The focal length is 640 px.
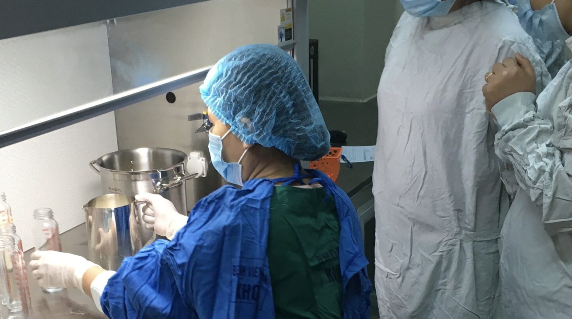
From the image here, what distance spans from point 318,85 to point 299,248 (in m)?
1.99

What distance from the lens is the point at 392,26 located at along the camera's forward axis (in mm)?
3186

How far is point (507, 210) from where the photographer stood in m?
1.71

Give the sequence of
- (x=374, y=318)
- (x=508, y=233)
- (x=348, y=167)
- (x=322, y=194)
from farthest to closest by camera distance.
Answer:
(x=374, y=318) → (x=348, y=167) → (x=508, y=233) → (x=322, y=194)

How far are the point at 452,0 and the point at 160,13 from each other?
30.5 inches

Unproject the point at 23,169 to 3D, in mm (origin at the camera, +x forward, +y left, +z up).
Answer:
(1709, 716, -27)

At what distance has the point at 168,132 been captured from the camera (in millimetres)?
1984

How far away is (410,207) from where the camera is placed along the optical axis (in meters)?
1.75

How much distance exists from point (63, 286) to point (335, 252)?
64 cm

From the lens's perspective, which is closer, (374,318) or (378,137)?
(378,137)

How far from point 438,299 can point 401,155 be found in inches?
15.7

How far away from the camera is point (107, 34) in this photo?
167 cm

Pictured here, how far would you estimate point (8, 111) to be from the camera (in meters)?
1.28

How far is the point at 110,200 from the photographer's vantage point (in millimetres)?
1663

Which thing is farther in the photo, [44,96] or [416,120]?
[416,120]

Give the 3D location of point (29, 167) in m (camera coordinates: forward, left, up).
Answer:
(1.73, 0.71, -0.02)

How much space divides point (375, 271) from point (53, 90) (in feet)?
3.61

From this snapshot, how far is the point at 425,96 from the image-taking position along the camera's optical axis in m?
1.70

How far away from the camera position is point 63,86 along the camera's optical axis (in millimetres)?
1445

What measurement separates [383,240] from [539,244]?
1.51 feet

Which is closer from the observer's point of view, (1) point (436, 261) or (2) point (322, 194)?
(2) point (322, 194)

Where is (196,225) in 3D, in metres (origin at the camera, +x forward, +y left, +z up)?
(1.23, 0.17, -0.13)

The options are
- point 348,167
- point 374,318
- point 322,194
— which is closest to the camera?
point 322,194
